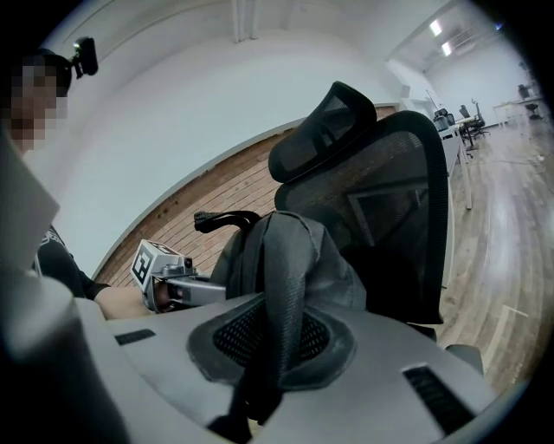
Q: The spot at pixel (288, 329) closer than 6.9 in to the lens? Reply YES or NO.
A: YES
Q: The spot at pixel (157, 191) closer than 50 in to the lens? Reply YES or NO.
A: YES
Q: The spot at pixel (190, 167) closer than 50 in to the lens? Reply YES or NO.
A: YES
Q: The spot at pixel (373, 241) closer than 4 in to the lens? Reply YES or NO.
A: NO
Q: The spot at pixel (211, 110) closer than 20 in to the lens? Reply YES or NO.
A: NO
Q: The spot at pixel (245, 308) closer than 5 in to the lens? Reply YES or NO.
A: YES
